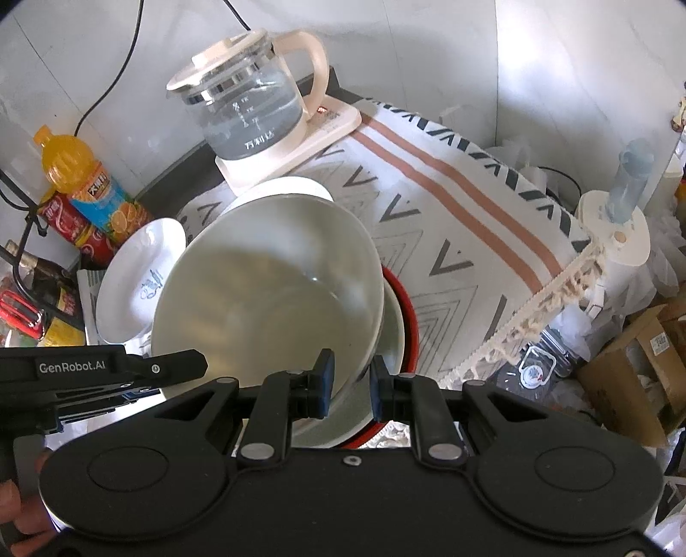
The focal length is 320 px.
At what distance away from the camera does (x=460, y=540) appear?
0.112 ft

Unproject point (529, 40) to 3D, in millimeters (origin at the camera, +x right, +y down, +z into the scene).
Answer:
(479, -658, 573)

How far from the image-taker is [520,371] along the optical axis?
730mm

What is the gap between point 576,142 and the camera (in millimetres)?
695

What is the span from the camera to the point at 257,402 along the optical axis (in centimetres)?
7.5

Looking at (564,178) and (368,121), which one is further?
(564,178)

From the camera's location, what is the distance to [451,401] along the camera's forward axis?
0.085m

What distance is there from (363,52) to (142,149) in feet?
1.539

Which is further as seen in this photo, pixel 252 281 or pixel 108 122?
pixel 108 122

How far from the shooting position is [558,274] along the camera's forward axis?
10.88 inches

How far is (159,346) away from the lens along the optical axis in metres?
0.164

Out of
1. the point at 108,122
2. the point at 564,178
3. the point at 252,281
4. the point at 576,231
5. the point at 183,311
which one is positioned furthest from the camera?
the point at 564,178

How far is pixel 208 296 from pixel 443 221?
9.71 inches

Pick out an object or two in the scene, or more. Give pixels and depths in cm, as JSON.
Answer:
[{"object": "paper roll", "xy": [613, 239], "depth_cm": 51.0}]

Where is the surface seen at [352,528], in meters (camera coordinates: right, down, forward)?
(0.000, 0.037, 0.038)

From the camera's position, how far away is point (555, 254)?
28.2 cm

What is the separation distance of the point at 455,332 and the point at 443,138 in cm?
27.2

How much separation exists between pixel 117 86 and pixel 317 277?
0.481 metres
